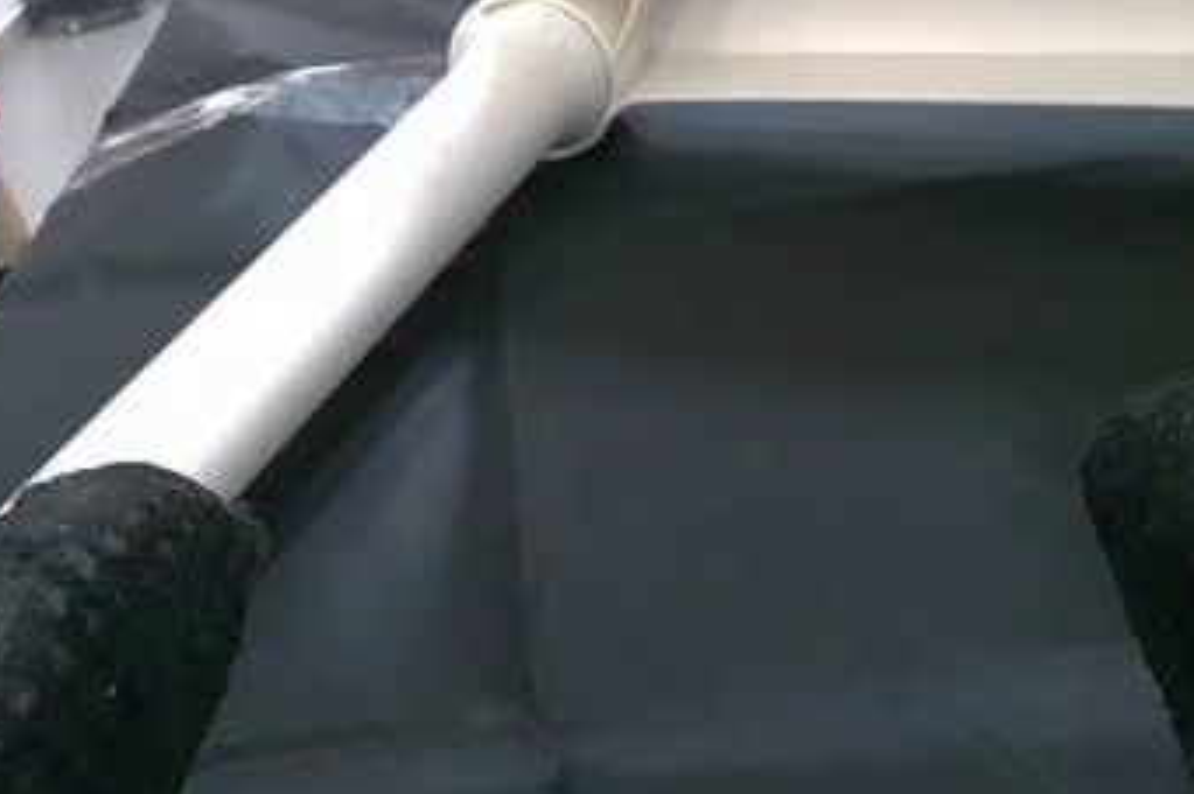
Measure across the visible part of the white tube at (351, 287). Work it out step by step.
Physical size ≈ 3.2 cm
Edges: (290, 229), (389, 323)
Size in the image = sqrt((389 - 290)^2 + (323 - 229)^2) = 137 px
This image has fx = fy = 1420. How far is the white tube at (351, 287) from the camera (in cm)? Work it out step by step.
Distance = focal length * physical size / size in the image = 1420 * 3.2 / 137 = 33.2 cm
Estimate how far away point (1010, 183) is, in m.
0.385
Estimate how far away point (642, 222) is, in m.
0.386
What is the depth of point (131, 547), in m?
0.082
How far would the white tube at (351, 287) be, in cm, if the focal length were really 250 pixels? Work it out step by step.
Distance = focal length * physical size / size in the image = 250 * 3.2 / 137 = 5.8 cm
